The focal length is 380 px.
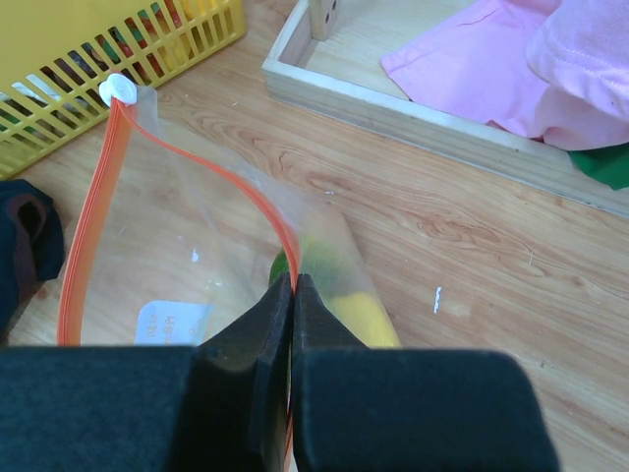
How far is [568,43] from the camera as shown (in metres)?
0.198

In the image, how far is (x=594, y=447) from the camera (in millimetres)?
324

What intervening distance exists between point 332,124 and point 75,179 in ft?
1.023

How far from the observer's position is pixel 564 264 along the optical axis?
0.372 metres

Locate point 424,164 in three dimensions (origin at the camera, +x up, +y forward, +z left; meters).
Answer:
(0.075, 0.416, -0.123)

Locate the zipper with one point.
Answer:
(90, 221)

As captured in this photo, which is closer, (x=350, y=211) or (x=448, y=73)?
(x=350, y=211)

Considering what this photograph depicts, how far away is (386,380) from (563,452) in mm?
402

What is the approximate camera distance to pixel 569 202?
1.277 ft

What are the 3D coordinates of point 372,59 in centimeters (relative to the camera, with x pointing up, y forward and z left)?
(20.9, 45.7, -7.4)

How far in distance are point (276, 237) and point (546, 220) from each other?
278 millimetres

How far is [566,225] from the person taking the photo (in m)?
0.382

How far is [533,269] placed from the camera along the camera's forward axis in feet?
1.223

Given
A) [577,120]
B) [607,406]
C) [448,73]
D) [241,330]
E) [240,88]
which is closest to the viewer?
[241,330]

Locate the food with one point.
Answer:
(344, 290)

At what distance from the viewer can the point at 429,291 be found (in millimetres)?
376

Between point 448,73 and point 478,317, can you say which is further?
point 448,73

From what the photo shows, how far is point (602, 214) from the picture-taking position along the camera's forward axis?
1.255 ft

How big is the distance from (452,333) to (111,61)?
17.61 inches

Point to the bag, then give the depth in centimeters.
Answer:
[197, 236], 41.5 centimeters
